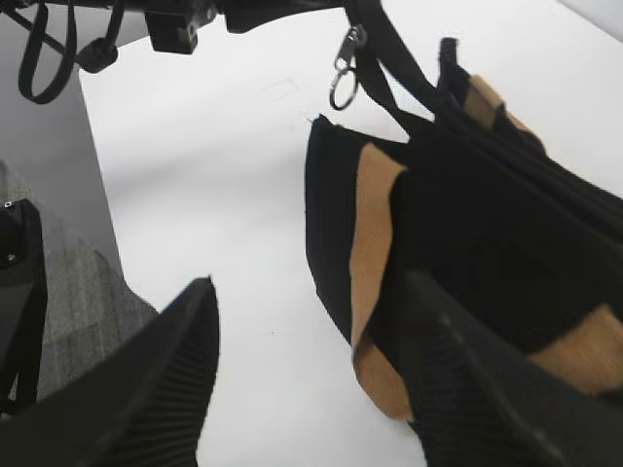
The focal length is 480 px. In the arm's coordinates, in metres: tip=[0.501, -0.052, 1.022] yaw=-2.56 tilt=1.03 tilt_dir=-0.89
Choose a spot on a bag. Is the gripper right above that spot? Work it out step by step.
Bag: pixel (507, 214)
Spot straight below the gripper: (366, 459)
Gap right in the image ≈ 0.076 m
Gap up in the image ≈ 0.067 m
Image right, in the arm's axes = (cos(yaw), sin(yaw)) = (cos(-2.56), sin(-2.56)) = (-0.836, -0.549)
Image up, in the arm's axes = (-sin(yaw), cos(yaw)) = (0.549, -0.836)
Move = gap right × image right + gap up × image up = 0.076 × (-0.836, -0.549) + 0.067 × (0.549, -0.836) = (-0.027, -0.098) m
Target = tip + move = (0.501, -0.052) + (-0.027, -0.098) = (0.474, -0.150) m
Length of the move = √((-0.027)² + (-0.098)²) = 0.102 m
Lined up (within 0.02 m)? 0.102 ≥ 0.02, so no
